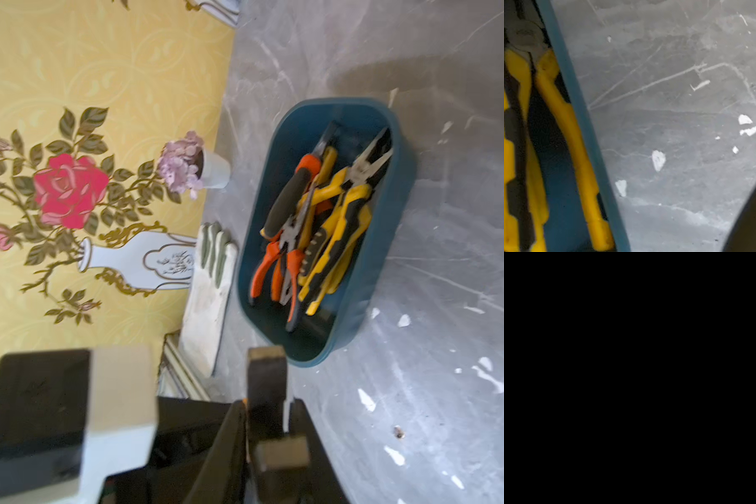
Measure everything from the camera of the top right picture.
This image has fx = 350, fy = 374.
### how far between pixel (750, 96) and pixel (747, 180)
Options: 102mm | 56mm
56mm

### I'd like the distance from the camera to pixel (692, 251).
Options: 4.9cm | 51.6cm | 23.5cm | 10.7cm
23.5cm

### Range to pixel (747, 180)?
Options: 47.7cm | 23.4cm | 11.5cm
23.4cm

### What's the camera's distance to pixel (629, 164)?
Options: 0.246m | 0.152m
0.246m

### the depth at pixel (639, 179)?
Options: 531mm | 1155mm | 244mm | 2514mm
244mm

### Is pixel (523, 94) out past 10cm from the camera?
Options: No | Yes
Yes

